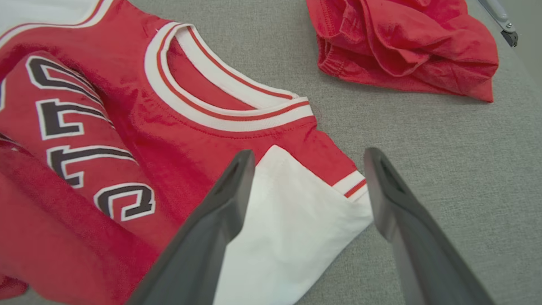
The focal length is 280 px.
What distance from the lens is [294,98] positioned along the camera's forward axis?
21.4 centimetres

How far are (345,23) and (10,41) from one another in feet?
0.78

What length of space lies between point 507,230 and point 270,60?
0.737 ft

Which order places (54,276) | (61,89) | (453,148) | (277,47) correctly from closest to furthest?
(54,276) → (61,89) → (453,148) → (277,47)

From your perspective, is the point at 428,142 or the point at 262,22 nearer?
the point at 428,142

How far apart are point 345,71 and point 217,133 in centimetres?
11.1

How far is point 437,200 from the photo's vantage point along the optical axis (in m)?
0.19

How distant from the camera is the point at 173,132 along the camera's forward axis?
19.6 centimetres

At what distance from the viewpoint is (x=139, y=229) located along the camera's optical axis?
160mm

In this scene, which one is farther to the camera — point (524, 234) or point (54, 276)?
point (524, 234)

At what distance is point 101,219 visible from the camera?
17.3cm

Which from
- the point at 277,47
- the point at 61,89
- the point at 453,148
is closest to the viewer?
the point at 61,89

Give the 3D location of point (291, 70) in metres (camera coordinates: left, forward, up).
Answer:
(-0.018, 0.235, 0.071)

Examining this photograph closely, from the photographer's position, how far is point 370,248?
7.09 inches

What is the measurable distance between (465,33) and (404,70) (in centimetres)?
5.6

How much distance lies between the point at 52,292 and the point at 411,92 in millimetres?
268

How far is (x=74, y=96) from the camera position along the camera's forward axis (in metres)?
0.17

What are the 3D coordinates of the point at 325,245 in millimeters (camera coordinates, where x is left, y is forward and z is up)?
(-32, 165, -55)

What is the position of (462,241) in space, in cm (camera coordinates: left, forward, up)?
(-13.1, 18.0, -6.1)

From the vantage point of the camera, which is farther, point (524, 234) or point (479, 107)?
point (479, 107)

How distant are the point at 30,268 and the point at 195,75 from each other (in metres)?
0.16

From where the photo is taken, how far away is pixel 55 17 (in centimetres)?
23.8

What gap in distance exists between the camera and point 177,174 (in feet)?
0.65
